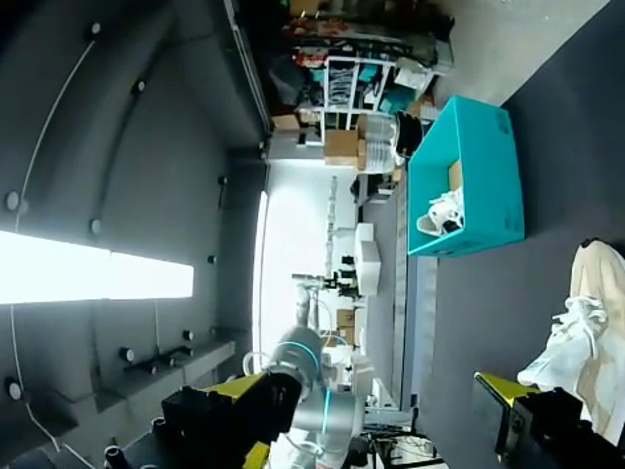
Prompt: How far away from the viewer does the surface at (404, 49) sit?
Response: Roughly 2.493 m.

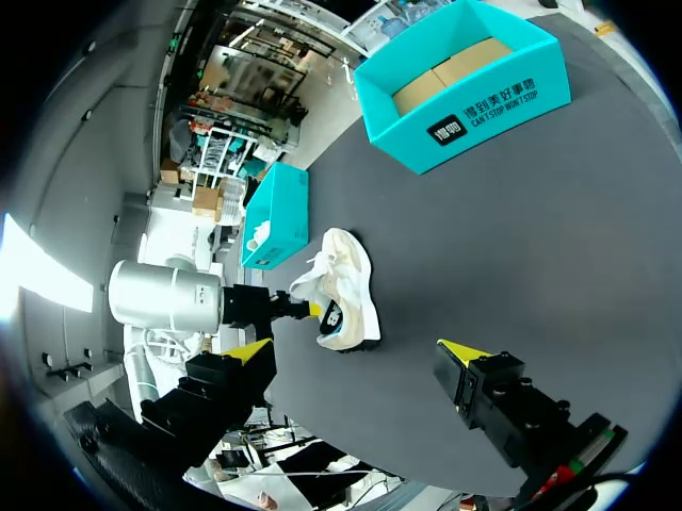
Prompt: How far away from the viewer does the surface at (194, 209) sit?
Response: Roughly 2.296 m.

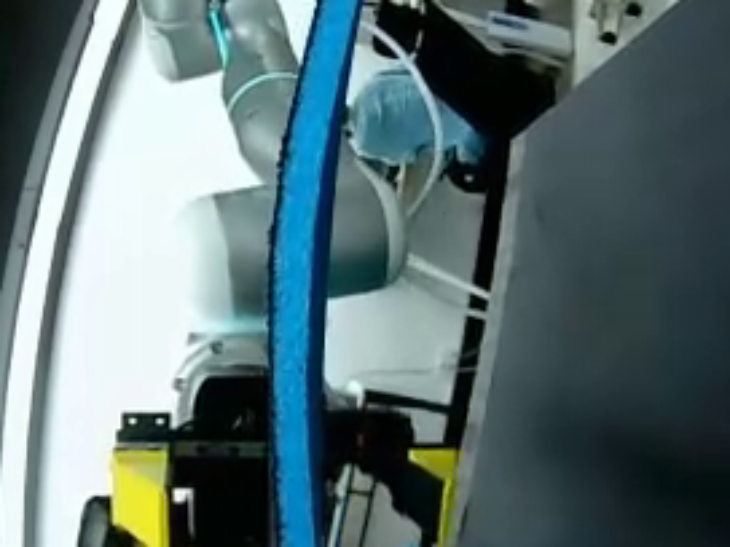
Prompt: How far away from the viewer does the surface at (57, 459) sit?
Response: Roughly 2.889 m.

